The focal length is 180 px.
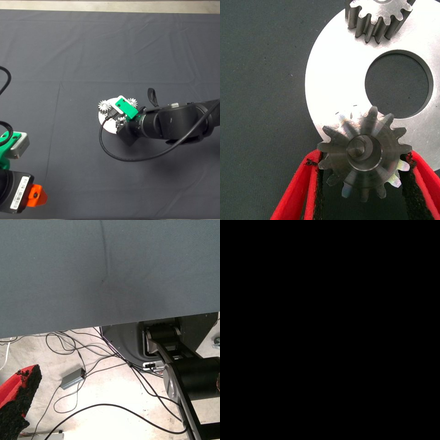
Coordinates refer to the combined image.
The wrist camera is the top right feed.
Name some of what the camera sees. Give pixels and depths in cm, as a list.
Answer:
- round silver plate (334,68): 13.3 cm
- larger gear (364,153): 8.1 cm

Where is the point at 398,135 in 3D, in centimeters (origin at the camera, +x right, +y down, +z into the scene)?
(3.3, 1.2, 8.1)

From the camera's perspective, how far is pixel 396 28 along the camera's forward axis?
0.366 ft

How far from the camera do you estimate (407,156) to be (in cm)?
7.9

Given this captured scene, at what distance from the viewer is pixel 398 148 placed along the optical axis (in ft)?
0.25

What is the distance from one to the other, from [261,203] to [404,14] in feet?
0.56

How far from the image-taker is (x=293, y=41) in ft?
0.47

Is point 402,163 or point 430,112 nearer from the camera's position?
point 402,163

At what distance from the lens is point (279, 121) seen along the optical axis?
0.14m

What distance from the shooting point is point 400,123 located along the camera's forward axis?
0.423 ft

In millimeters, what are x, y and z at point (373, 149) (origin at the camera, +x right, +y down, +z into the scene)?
(20, 18, 80)

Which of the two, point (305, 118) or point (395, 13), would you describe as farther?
point (305, 118)

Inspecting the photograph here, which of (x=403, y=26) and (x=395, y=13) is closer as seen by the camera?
(x=395, y=13)

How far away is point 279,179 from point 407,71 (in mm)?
133

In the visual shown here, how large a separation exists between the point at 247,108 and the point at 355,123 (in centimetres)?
10.1

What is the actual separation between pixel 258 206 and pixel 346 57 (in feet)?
0.44

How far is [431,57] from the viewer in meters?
0.13

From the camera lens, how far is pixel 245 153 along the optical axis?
0.473 ft
